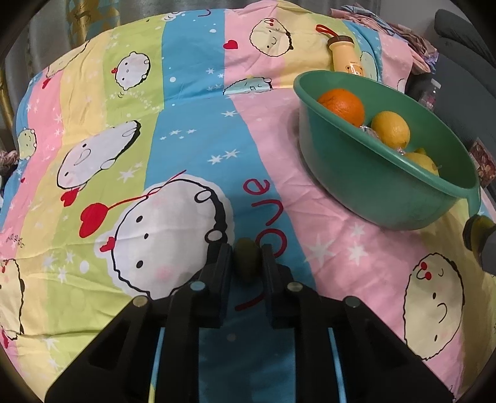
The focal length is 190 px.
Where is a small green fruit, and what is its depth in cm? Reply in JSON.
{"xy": [246, 263], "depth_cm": 11.0}
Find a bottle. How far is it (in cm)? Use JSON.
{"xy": [344, 56], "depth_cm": 26.9}
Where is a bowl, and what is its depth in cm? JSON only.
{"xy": [372, 186], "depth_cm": 10.3}
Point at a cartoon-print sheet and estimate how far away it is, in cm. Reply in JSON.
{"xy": [174, 130], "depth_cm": 22.5}
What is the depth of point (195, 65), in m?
0.277
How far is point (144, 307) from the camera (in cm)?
6.2
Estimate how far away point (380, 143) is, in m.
0.077
